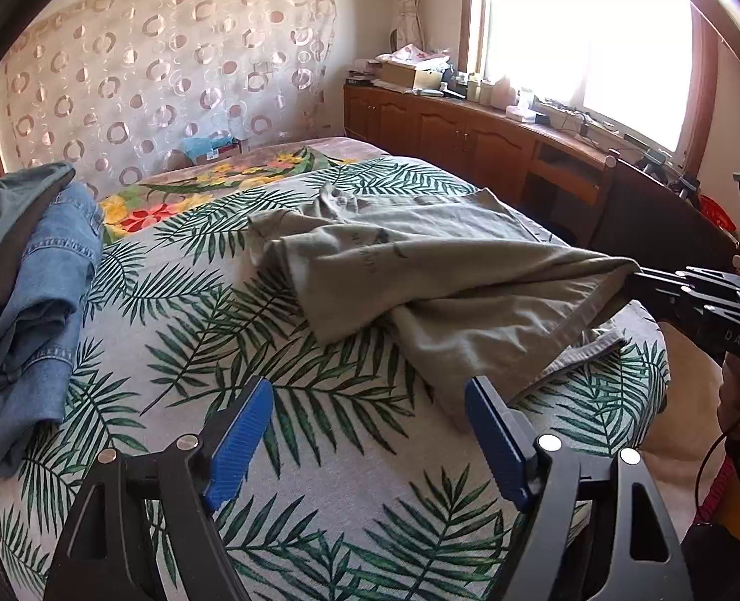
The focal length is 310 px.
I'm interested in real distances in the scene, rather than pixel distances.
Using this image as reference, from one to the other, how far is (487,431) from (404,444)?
76mm

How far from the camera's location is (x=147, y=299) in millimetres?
218

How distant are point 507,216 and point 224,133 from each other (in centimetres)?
188.0

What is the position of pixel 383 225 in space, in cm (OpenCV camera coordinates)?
(1.3, -7.3, 29.4)

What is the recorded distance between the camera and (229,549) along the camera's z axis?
0.333 ft

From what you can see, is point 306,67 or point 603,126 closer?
point 603,126

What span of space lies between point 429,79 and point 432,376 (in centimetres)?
181.6

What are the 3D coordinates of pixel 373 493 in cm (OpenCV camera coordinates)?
(0.2, 9.5, 13.0)

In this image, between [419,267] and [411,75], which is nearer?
[419,267]

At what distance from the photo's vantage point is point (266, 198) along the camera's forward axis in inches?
13.63

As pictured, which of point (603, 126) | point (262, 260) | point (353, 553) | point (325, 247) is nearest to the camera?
point (353, 553)

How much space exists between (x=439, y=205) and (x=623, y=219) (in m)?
0.614

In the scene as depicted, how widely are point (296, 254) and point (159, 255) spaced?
173mm

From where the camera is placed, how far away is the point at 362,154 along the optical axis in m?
1.194

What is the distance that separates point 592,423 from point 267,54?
213.7 centimetres

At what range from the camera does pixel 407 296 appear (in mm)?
201

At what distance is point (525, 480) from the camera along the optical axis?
59 mm

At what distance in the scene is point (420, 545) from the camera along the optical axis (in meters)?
0.110

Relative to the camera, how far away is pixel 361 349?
0.195m

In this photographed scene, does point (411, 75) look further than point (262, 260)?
Yes

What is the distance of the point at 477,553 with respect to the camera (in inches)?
4.13

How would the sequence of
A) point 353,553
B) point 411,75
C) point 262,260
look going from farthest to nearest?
point 411,75
point 262,260
point 353,553

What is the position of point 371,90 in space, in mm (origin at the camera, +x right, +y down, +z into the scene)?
(9, -1319, 1614)
